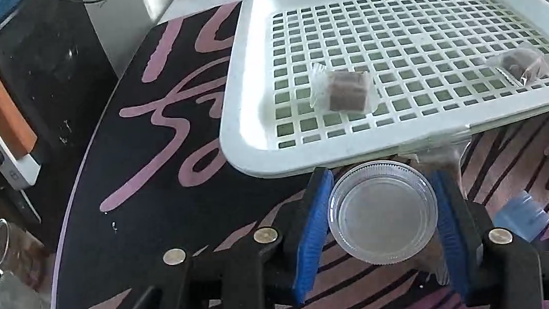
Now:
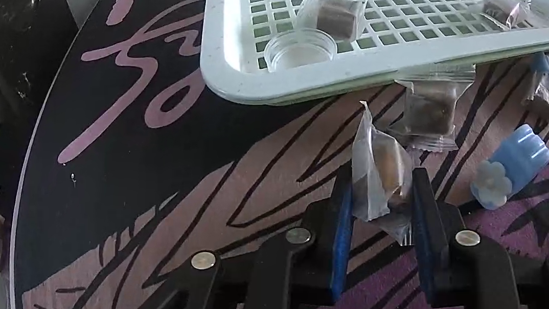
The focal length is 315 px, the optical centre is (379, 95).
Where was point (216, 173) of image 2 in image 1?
[241, 231]
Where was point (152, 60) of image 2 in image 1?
[185, 121]
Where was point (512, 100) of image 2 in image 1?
[529, 151]
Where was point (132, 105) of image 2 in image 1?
[167, 164]
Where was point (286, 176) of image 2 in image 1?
hidden
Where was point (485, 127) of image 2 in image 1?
[496, 185]
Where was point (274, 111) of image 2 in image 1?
[294, 175]
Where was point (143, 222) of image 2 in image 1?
hidden
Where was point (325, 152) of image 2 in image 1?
hidden
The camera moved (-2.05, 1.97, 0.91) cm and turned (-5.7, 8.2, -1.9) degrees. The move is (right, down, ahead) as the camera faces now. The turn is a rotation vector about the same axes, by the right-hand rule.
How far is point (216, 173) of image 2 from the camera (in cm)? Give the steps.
Same point in image 1: (241, 231)
Lens distortion: too large to triangulate
Depth by eye ≈ 13.5 cm
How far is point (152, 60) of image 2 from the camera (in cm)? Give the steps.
Same point in image 1: (185, 121)
Lens distortion: too large to triangulate
Depth by eye ≈ 17.9 cm
